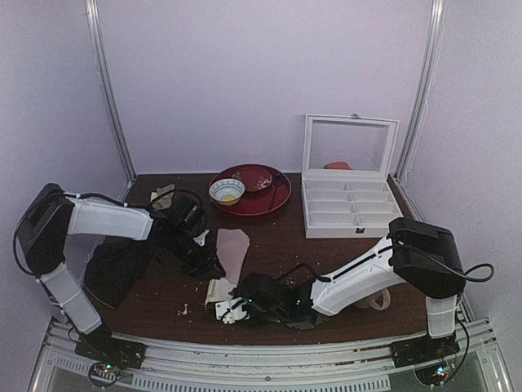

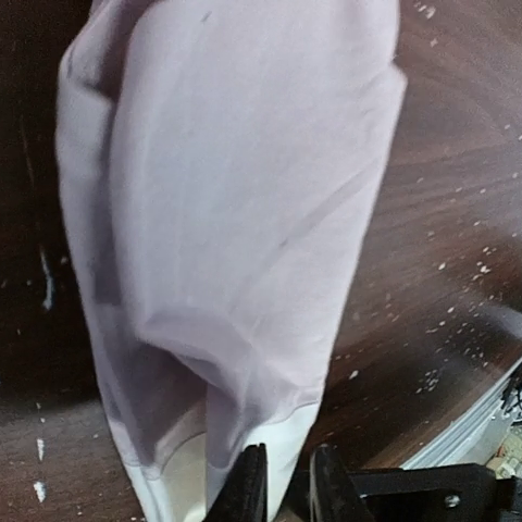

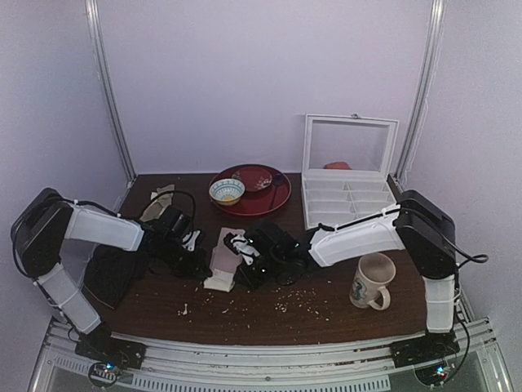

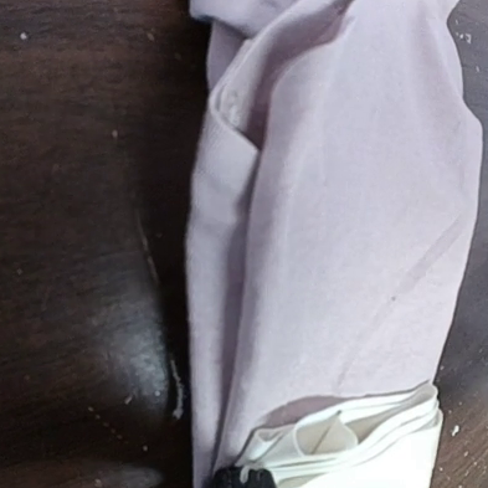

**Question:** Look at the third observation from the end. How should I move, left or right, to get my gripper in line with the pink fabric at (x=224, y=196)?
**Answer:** left

